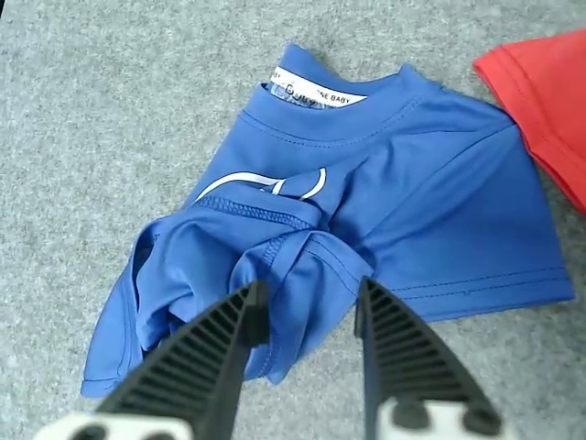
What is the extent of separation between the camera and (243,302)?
0.119m

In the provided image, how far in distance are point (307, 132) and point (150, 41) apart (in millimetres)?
161

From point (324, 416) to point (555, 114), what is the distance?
0.709 feet

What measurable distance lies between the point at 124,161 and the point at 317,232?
0.174 meters

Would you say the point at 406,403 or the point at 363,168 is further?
the point at 363,168

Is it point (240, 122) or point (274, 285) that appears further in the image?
point (240, 122)

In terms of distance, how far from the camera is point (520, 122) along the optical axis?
0.763ft

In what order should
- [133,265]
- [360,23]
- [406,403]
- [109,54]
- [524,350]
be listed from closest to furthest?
1. [406,403]
2. [524,350]
3. [133,265]
4. [360,23]
5. [109,54]

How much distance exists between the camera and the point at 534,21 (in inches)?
9.87

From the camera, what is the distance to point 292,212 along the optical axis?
0.229 metres

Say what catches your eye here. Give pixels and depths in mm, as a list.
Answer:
- crumpled blue shirt [431, 201]: 238 mm

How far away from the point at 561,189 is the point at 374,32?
15.1 centimetres

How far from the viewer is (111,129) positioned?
32.4 cm

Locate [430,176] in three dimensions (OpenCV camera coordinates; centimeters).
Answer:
(8.0, -2.6, 23.9)

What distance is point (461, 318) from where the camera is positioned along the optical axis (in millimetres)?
236

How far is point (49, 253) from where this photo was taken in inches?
12.62

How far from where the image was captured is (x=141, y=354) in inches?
9.41

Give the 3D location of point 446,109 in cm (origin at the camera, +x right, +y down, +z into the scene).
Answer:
(9.2, -6.6, 24.7)
